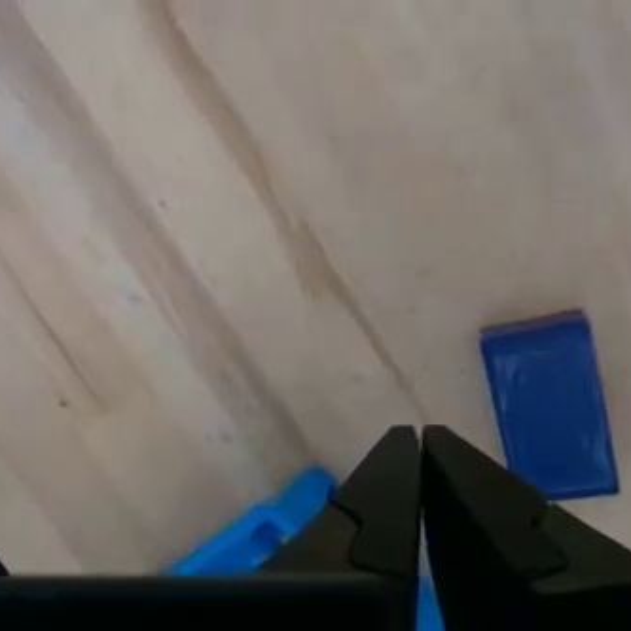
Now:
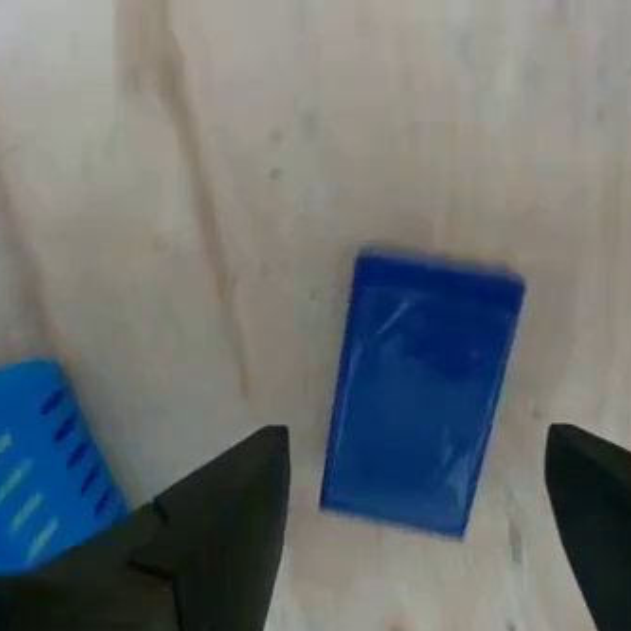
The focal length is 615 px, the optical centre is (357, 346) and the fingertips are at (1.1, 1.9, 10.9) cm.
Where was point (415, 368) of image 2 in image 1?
[541, 395]
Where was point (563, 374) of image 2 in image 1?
out of view
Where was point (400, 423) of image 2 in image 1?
[546, 431]
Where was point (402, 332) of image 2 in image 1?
[524, 375]
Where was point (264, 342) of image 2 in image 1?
[441, 411]
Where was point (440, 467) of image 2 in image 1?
[585, 451]
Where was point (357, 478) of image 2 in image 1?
[533, 476]
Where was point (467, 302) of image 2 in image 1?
[556, 342]
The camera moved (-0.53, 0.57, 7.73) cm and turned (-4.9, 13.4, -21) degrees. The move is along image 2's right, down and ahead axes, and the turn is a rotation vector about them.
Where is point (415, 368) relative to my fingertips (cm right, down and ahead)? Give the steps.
Match in image 1: (541, 395)
Lens distortion: small
Corrected for the turn = (541, 395) rotated by (4.9, -13.4, 21) degrees = (376, 377)
Parallax in x = 376 - 415 = -39 px
Pixels from centre = 376 - 357 = 19 px
Depth = (focal length · move right - pixels from centre · move ahead) / parallax = (615 · (-0.53) - 19 · 7.73) / (-39) = (-325.95 - 146.87) / (-39) = -472.82 / (-39) = 12.1 cm
Right of the camera = (x - centre x) · depth / focal length = (415 - 357) · 12.1 / 615 = 1.1 cm
Down from the camera = (y - centre y) · depth / focal length = (368 - 346) · 12.1 / 615 = 0.4 cm
Offset = (right, down, depth) - fingertips = (1.1, 0.4, 12.1) - (1.1, 1.9, 10.9) = (0.0, -1.5, 1.2) cm
Between the fingers? no
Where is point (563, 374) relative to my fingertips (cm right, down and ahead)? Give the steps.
Match in image 1: out of view, so can't triangulate
Estimated depth ≈ 14.0 cm
Right of the camera = (x - centre x) · depth / focal length = (563 - 357) · 14.0 / 615 = 4.7 cm
Down from the camera = (y - centre y) · depth / focal length = (374 - 346) · 14.0 / 615 = 0.6 cm
Offset = (right, down, depth) - fingertips = (4.7, 0.6, 14.0) - (1.1, 1.9, 10.9) = (3.6, -1.3, 3.1) cm
Between the fingers? no
